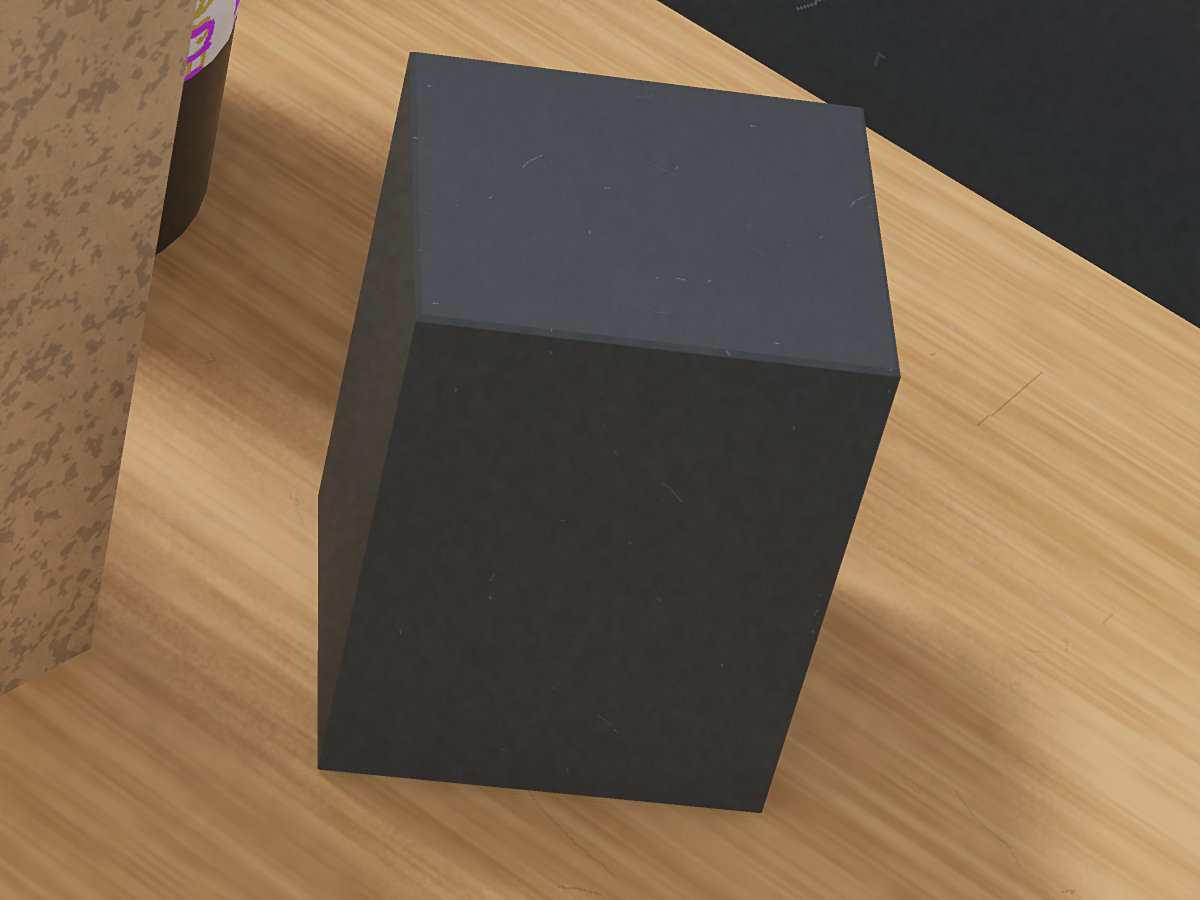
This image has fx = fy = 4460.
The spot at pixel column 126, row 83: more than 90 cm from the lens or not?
No.
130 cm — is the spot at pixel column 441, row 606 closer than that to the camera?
Yes.
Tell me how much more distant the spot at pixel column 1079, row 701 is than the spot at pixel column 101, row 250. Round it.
10 cm.
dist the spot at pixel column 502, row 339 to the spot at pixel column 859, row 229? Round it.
6 cm.
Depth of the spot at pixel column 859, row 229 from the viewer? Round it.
68 cm.
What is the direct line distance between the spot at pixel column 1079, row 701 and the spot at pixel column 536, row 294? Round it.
15 cm.
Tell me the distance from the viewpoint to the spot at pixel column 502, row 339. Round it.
65 cm.
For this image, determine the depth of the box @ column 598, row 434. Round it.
67 cm.
